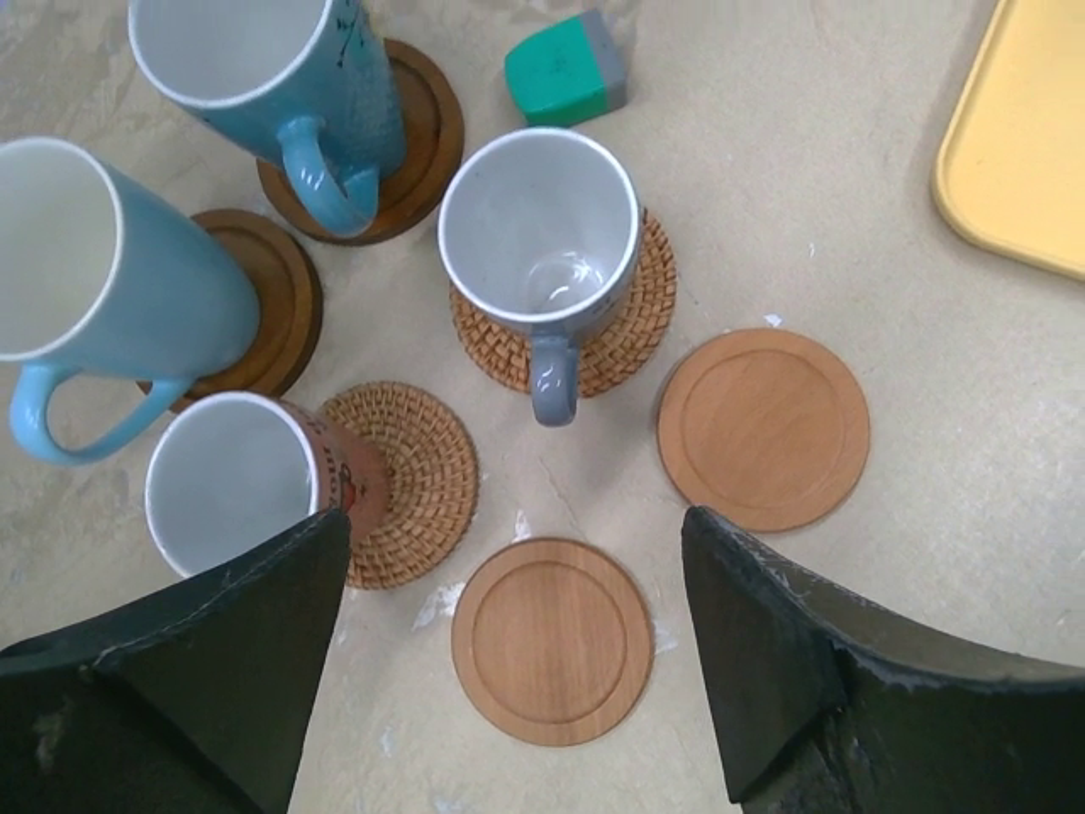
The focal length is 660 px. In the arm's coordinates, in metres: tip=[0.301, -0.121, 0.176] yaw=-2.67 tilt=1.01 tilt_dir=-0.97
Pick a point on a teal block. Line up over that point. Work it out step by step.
Teal block: at (565, 70)
Where the gripper would land: (595, 525)
Offset right in the image ≈ -0.008 m
Offset up in the image ≈ 0.211 m
Image right, in the arm's axes = (cos(yaw), sin(yaw)) = (cos(-2.67), sin(-2.67)) = (-0.891, -0.454)
Image up, in the arm's axes = (-sin(yaw), cos(yaw)) = (0.454, -0.891)
Move = offset right * image right + offset up * image up = -0.008 * (-0.891, -0.454) + 0.211 * (0.454, -0.891) = (0.103, -0.184) m
New position = tip + move = (0.301, -0.121) + (0.103, -0.184) = (0.404, -0.305) m
Distance to move = sqrt(0.103^2 + (-0.184)^2) = 0.211 m
Lined up before moving (within 0.02 m)? 0.211 >= 0.02, so no
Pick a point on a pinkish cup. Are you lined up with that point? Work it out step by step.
Pinkish cup: at (238, 485)
Where the gripper would land: (595, 525)
Offset right in the image ≈ -0.139 m
Offset up in the image ≈ 0.016 m
Image right, in the arm's axes = (cos(yaw), sin(yaw)) = (cos(-2.67), sin(-2.67)) = (-0.891, -0.454)
Image up, in the arm's axes = (-sin(yaw), cos(yaw)) = (0.454, -0.891)
Move = offset right * image right + offset up * image up = -0.139 * (-0.891, -0.454) + 0.016 * (0.454, -0.891) = (0.131, 0.049) m
New position = tip + move = (0.301, -0.121) + (0.131, 0.049) = (0.432, -0.072) m
Distance to move = sqrt(0.131^2 + 0.049^2) = 0.140 m
Lined up (within 0.02 m)? 0.140 >= 0.02, so no
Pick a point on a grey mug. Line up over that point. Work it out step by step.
Grey mug: at (539, 236)
Where the gripper would land: (595, 525)
Offset right in the image ≈ -0.018 m
Offset up in the image ≈ 0.124 m
Image right, in the arm's axes = (cos(yaw), sin(yaw)) = (cos(-2.67), sin(-2.67)) = (-0.891, -0.454)
Image up, in the arm's axes = (-sin(yaw), cos(yaw)) = (0.454, -0.891)
Move = offset right * image right + offset up * image up = -0.018 * (-0.891, -0.454) + 0.124 * (0.454, -0.891) = (0.072, -0.102) m
New position = tip + move = (0.301, -0.121) + (0.072, -0.102) = (0.373, -0.223) m
Distance to move = sqrt(0.072^2 + (-0.102)^2) = 0.125 m
Lined up before moving (within 0.02 m)? 0.125 >= 0.02, so no
